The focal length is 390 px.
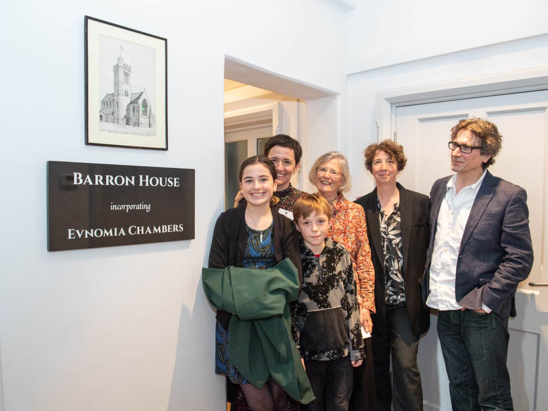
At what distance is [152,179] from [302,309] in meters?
0.80

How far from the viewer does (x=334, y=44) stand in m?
2.45

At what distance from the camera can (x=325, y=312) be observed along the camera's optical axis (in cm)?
159

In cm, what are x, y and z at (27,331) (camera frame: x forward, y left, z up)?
(121, 76, -39)

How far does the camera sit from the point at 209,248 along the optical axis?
1.71 metres

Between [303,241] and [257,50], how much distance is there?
3.21ft

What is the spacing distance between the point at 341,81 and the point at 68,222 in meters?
1.89

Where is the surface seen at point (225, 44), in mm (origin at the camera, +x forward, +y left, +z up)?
(1750, 219, 728)

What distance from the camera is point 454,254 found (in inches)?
65.7

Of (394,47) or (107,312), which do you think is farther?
(394,47)

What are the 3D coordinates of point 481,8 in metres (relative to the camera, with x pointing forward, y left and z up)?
(2.02, -1.09, 1.04)

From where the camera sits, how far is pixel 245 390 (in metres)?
1.57

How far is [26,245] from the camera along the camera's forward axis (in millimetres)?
1199

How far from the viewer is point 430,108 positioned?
231cm

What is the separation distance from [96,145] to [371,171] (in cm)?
128

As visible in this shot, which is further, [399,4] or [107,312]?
[399,4]

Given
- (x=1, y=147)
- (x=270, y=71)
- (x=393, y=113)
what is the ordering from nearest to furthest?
(x=1, y=147) → (x=270, y=71) → (x=393, y=113)

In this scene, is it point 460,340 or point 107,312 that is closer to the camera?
point 107,312

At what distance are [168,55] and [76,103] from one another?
427 mm

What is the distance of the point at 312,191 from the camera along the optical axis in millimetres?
2730

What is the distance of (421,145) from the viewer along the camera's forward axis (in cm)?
235

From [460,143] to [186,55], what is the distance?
1211 mm

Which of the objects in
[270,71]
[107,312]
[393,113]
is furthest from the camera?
[393,113]
